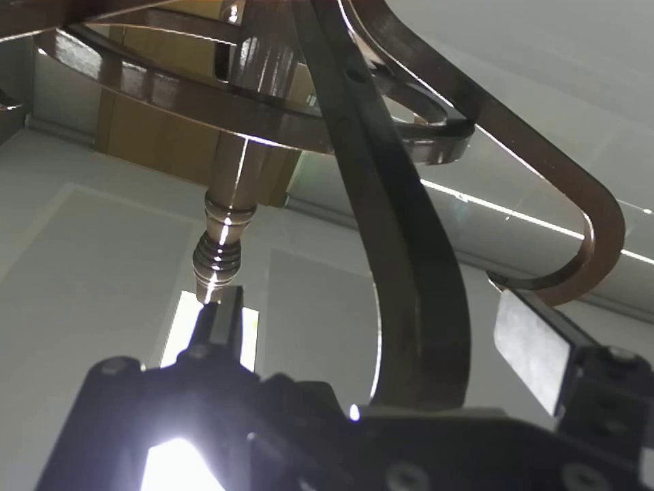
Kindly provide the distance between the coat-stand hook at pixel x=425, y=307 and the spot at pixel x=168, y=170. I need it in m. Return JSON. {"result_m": 2.55}
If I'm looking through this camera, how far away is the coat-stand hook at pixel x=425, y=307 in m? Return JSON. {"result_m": 0.12}
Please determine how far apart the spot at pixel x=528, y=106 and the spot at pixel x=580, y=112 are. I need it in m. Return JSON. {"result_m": 0.27}
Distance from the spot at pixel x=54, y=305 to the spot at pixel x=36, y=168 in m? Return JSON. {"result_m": 1.40}
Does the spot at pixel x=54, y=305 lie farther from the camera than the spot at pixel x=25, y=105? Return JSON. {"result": false}
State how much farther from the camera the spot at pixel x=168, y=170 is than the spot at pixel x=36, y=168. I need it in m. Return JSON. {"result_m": 0.40}
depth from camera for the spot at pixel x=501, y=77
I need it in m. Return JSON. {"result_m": 2.42}
